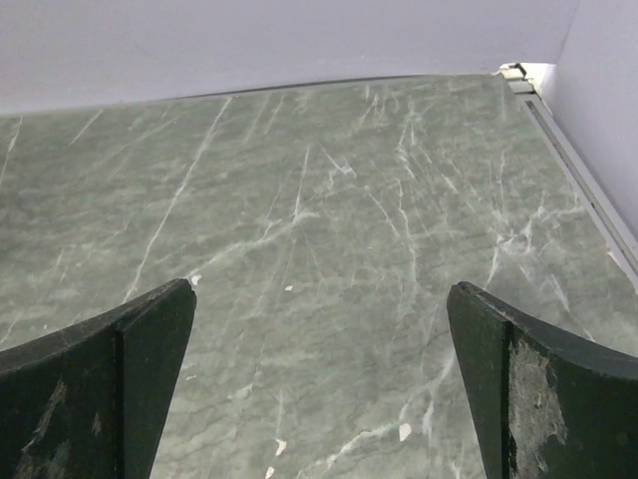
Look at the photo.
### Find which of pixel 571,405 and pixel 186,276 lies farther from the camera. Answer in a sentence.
Pixel 186,276 is more distant.

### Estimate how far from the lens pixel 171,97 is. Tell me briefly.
Somewhere near 0.541 m.

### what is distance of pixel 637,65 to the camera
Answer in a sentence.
It's roughly 0.378 m from the lens.

